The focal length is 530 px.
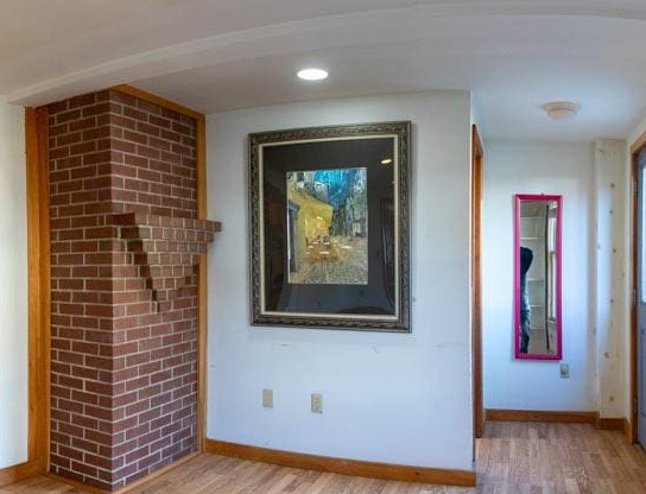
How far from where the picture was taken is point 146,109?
2.91m

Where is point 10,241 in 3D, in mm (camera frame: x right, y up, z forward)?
(-1693, 29, 2871)

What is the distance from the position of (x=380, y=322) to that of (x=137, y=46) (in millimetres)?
1802

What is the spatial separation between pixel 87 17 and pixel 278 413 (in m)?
2.26

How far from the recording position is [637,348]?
11.5ft

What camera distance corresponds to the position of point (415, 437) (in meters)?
2.87

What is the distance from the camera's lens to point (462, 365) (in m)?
2.80

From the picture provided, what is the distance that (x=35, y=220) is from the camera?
2.97 metres

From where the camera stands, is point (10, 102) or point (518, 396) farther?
point (518, 396)

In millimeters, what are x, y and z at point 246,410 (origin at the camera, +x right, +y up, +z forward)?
(-462, -985, 3215)

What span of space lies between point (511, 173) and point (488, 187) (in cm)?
19

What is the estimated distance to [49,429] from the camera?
9.78ft

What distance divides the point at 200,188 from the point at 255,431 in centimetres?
152

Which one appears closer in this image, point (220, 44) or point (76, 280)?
point (220, 44)

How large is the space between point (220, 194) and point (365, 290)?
3.58 feet

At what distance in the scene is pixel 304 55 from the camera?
7.49 feet

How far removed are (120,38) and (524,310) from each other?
326cm

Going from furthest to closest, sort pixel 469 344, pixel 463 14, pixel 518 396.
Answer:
pixel 518 396 → pixel 469 344 → pixel 463 14

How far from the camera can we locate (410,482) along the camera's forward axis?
2.85 meters

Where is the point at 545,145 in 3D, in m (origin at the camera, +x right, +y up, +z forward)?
(1.68, 0.77, 4.02)

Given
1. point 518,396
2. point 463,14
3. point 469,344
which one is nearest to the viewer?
point 463,14

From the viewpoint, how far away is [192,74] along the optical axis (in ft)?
8.32

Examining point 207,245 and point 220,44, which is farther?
point 207,245
